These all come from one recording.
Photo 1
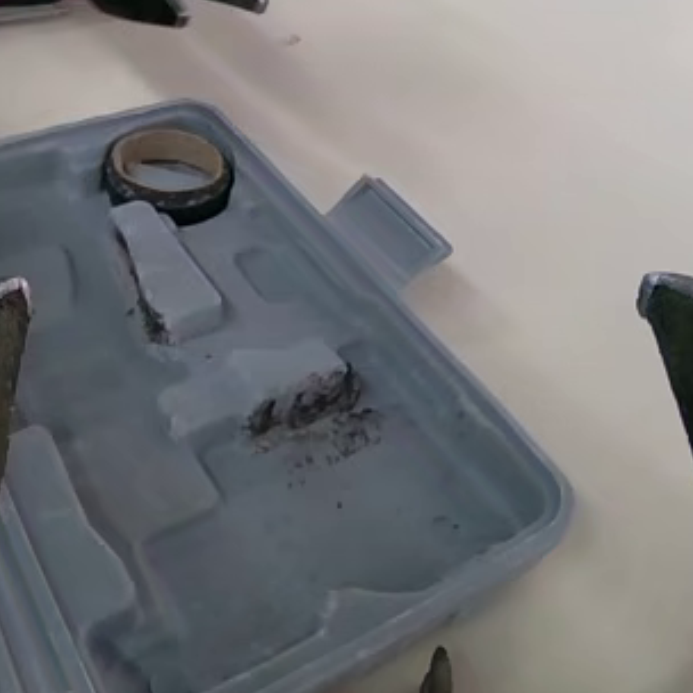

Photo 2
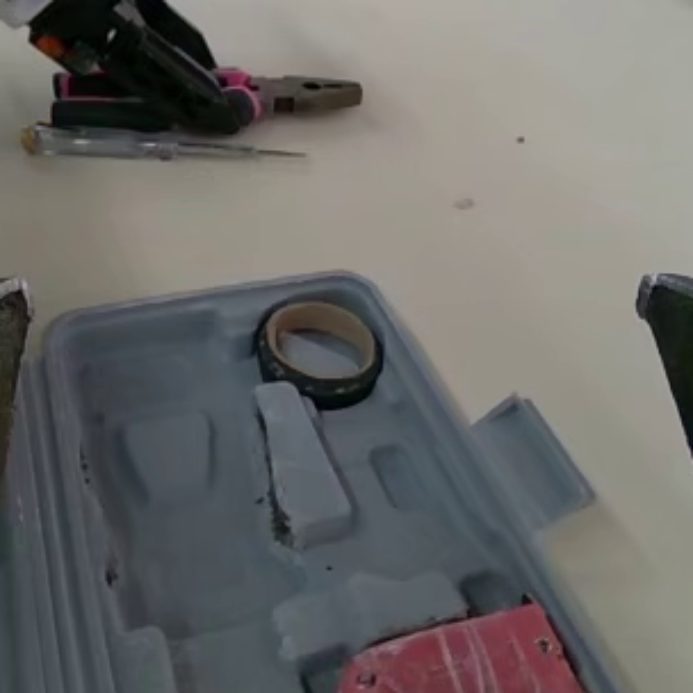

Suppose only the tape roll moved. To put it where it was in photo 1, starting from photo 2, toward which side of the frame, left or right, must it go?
left
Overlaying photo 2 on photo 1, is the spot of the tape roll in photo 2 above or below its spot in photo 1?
below
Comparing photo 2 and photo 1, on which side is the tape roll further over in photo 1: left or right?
left
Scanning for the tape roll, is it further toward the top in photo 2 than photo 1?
no
